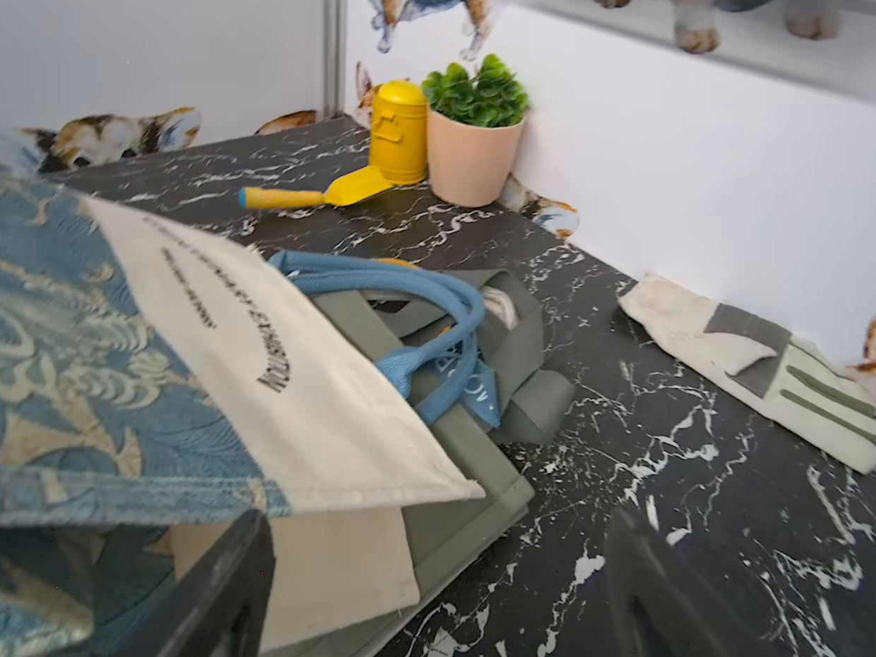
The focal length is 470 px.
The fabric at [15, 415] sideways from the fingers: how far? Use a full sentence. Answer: Taken left-right from the claw, the fabric at [15, 415] is located 126 mm left.
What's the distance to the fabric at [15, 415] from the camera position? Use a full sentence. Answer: The depth at the fabric at [15, 415] is 137 mm.
